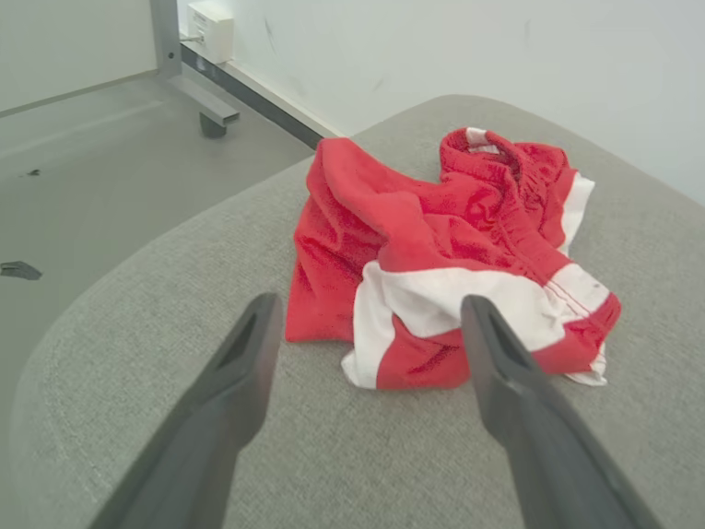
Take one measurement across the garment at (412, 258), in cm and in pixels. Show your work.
True size ~ 13.1 cm
Opposite edges: (297, 262), (566, 255)
Apparent size = sqrt((566 - 297)**2 + (262 - 255)**2) = 269 px
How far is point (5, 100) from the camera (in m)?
0.690
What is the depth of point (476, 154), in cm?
29.5
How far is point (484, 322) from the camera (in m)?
0.095
